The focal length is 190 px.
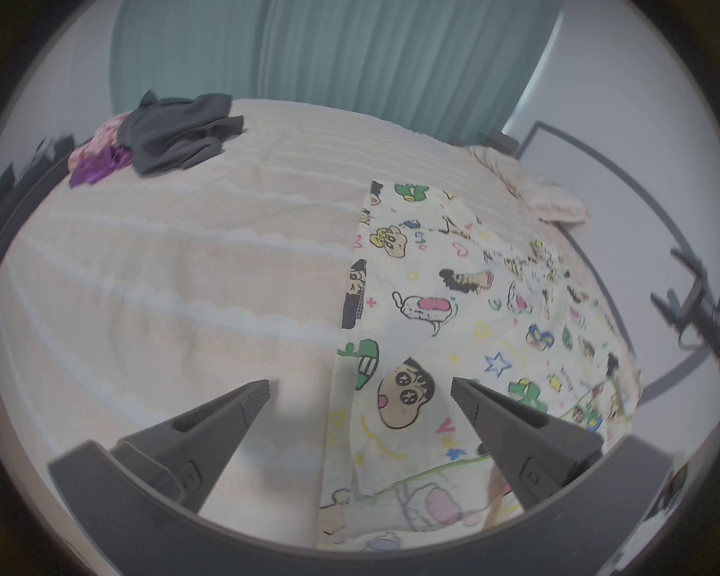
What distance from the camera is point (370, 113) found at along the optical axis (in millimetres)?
1020

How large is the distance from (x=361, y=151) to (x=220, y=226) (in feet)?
1.13

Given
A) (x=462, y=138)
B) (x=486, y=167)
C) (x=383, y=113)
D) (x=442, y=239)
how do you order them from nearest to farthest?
(x=442, y=239)
(x=486, y=167)
(x=383, y=113)
(x=462, y=138)

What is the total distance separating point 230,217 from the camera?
16.7cm

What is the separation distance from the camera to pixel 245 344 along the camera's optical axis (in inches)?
4.24

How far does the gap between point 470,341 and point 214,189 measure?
318 mm

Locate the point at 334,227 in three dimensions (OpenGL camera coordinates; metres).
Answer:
(-0.025, 0.060, -0.189)

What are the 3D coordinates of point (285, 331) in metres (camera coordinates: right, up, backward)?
(-0.048, -0.029, -0.120)

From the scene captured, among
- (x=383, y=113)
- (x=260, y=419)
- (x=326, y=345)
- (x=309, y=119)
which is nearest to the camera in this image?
(x=260, y=419)

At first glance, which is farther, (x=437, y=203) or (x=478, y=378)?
(x=437, y=203)

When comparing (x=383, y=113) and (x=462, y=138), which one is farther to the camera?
(x=462, y=138)

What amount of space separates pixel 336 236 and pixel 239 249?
8.9 cm

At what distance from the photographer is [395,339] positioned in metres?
0.14

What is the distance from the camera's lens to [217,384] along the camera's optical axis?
0.09 meters

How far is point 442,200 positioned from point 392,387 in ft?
0.80

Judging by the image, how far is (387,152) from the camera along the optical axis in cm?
41.3

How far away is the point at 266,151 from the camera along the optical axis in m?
0.27

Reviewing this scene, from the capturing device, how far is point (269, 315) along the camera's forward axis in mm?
123

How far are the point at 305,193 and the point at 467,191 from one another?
39.6cm

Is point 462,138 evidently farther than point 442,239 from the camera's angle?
Yes

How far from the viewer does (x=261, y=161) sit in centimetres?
24.9

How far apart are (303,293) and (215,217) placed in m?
0.13

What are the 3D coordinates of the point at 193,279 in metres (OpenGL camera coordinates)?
(-0.125, 0.006, -0.120)
